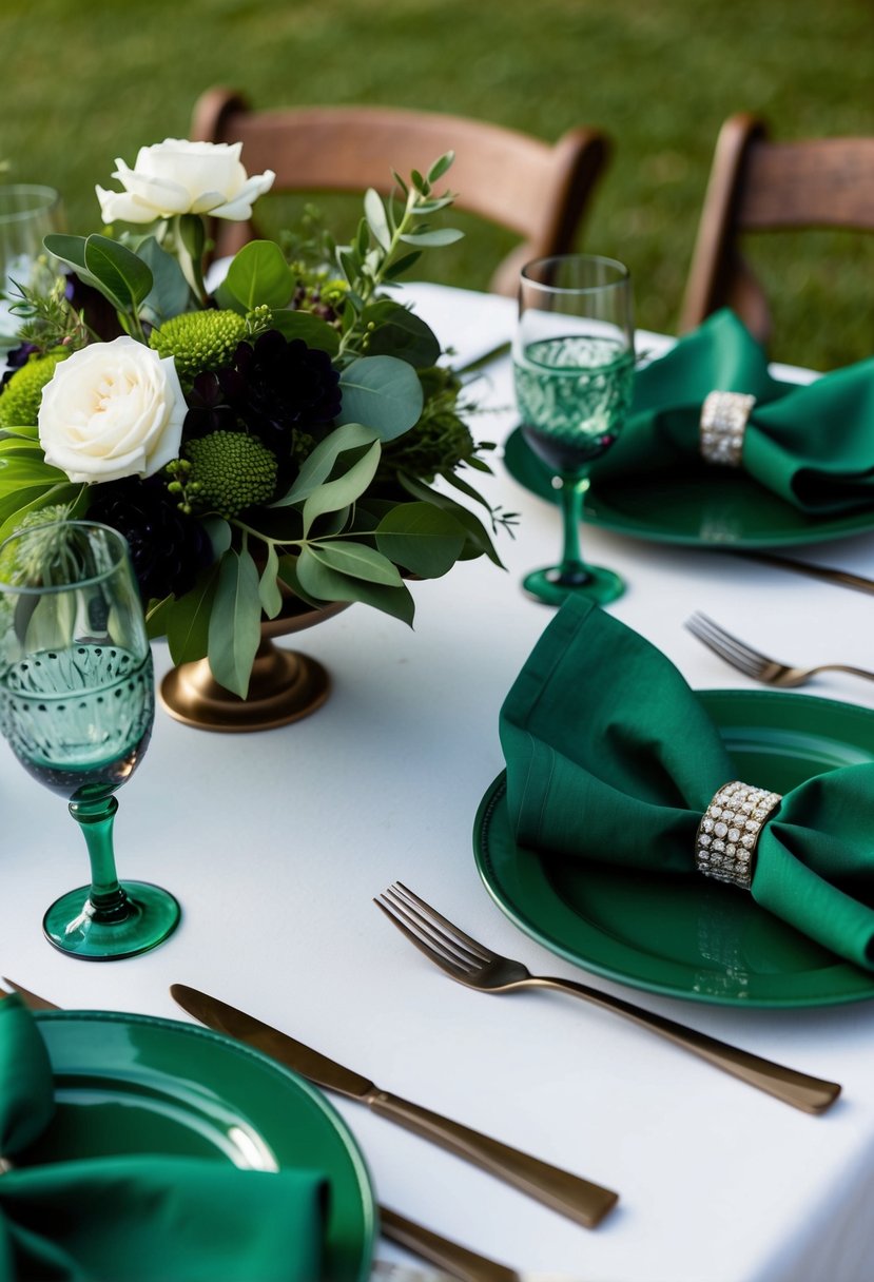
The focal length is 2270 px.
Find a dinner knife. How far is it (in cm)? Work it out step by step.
Location: (409, 1114)
Opposite edges: (171, 991), (605, 1215)
Size in pixels = √((605 − 171)² + (1215 − 991)²) = 488 px
True size ≈ 17.6 cm
Distance from the camera = focal length × true size ÷ size in pixels = 2270 × 17.6 ÷ 488 = 81.9 cm
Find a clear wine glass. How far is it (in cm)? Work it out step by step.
Location: (575, 392)
Opposite edges: (571, 593), (575, 254)
Size in pixels = √((575 − 571)² + (593 − 254)²) = 339 px
True size ≈ 17.2 cm
Distance from the camera = focal length × true size ÷ size in pixels = 2270 × 17.2 ÷ 339 = 115.2 cm
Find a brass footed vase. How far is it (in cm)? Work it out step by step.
Location: (267, 683)
Opposite edges: (176, 719), (349, 603)
Size in pixels = √((349 − 176)² + (719 − 603)²) = 208 px
True size ≈ 9.9 cm
Distance from the camera = focal length × true size ÷ size in pixels = 2270 × 9.9 ÷ 208 = 108.0 cm
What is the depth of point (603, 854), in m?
0.928
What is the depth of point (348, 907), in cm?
93.6
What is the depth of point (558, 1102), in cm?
83.3
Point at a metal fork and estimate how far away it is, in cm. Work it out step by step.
Location: (517, 974)
Opposite edges: (374, 901), (832, 1102)
Size in pixels = √((832 − 374)² + (1102 − 901)²) = 500 px
True size ≈ 19.5 cm
Distance from the camera = focal length × true size ÷ size in pixels = 2270 × 19.5 ÷ 500 = 88.5 cm
